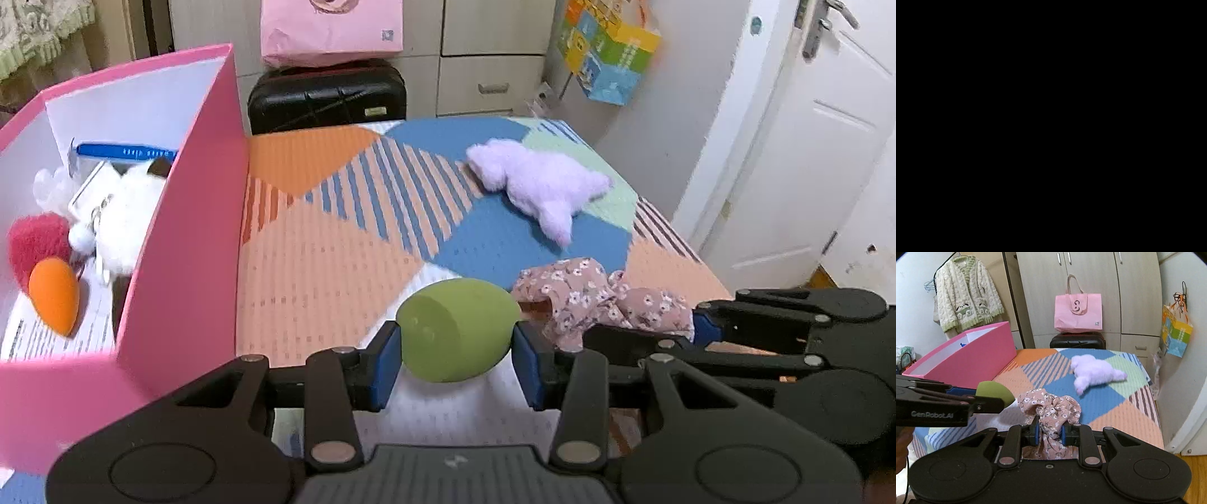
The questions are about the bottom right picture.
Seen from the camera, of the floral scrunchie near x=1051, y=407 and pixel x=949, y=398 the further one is the floral scrunchie near x=1051, y=407.
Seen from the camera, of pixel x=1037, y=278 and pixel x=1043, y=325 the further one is pixel x=1043, y=325.
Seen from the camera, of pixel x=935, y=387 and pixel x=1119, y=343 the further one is pixel x=1119, y=343.
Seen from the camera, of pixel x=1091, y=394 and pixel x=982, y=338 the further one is pixel x=982, y=338.
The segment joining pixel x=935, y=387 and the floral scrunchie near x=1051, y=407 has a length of 15 cm.
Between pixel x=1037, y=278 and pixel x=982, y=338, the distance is 88 cm.
